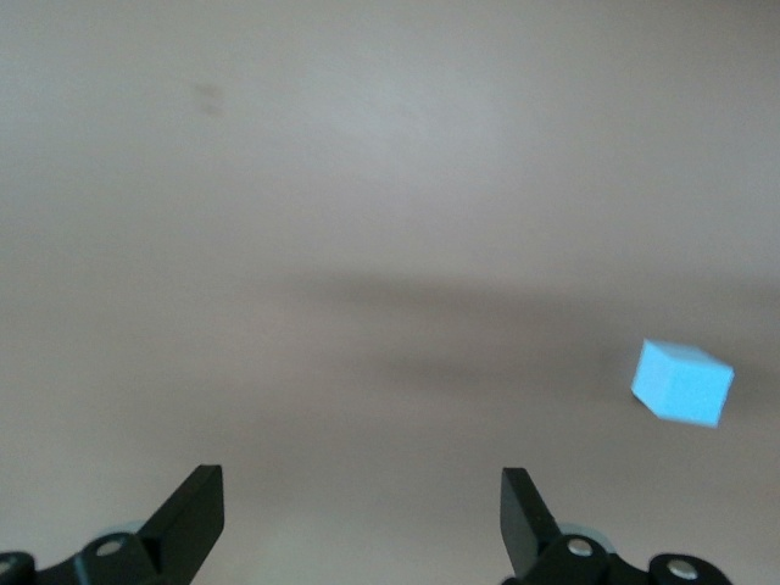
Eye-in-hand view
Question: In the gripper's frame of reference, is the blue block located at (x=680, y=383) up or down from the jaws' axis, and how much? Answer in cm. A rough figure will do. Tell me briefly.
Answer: The gripper should go 5 cm down.

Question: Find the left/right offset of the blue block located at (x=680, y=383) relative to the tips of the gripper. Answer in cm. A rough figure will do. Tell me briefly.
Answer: Looks like 30 cm to the right.

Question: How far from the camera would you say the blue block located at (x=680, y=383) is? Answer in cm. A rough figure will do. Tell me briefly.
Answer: 47 cm.

